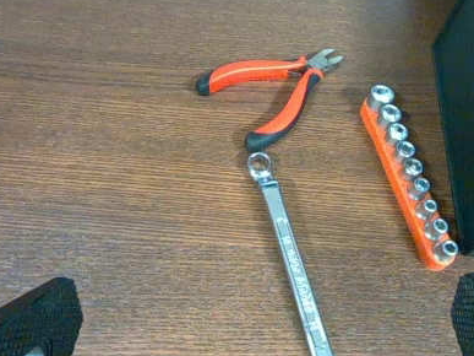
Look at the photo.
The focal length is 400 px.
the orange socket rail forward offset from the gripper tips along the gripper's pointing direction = 0.139 m
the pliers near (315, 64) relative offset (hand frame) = 0.034 m to the right, 0.005 m up and 0.219 m forward
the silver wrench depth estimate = 0.249 m
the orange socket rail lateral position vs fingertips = 0.080 m to the right
